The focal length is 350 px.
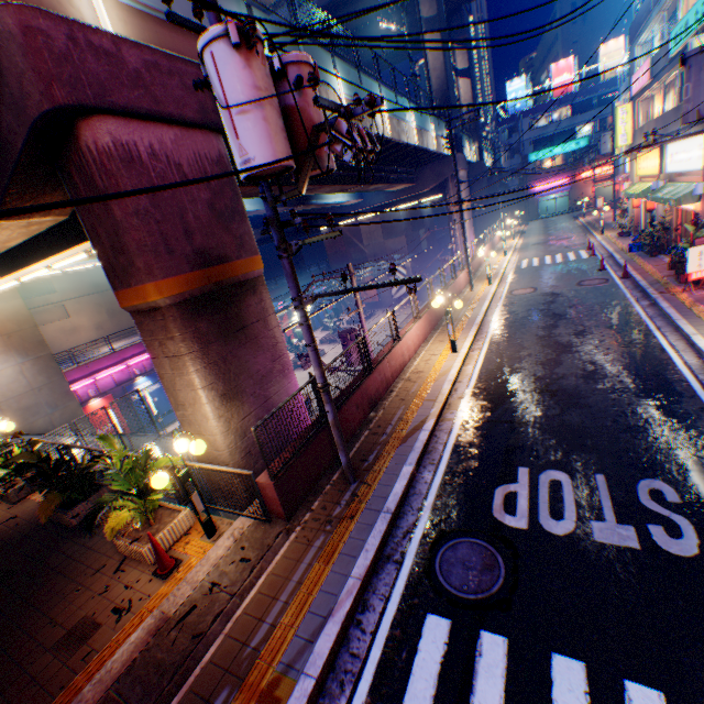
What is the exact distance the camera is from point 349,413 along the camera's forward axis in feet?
30.6

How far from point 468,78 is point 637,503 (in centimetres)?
4858

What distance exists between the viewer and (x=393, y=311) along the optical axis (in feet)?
40.2

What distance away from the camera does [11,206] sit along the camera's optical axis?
275 inches

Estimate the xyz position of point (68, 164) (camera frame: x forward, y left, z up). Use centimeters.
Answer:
(630, 507, 336)

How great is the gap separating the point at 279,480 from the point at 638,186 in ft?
90.5

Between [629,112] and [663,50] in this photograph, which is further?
[629,112]

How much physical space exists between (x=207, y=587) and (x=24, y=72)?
8497 mm

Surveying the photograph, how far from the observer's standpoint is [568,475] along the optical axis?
6.75m

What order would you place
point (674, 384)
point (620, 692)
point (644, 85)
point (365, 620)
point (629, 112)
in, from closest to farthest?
point (620, 692), point (365, 620), point (674, 384), point (644, 85), point (629, 112)

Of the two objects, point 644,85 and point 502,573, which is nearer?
point 502,573

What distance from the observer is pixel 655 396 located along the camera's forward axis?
27.3 feet

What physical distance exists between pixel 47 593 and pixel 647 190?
29.6 metres

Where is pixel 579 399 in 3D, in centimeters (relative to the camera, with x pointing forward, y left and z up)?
(894, -577, -121)

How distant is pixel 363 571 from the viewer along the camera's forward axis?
18.6ft

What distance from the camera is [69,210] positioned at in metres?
8.10

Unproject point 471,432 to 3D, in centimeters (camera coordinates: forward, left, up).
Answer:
(874, -296, -201)

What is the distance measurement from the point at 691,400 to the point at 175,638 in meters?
11.0

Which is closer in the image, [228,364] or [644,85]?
[228,364]

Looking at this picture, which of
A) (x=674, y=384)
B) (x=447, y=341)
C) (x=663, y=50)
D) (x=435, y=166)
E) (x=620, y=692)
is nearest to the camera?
(x=620, y=692)

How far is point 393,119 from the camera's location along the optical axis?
19.9 metres

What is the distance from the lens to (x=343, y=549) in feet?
20.2

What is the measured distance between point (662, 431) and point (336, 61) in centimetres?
1697
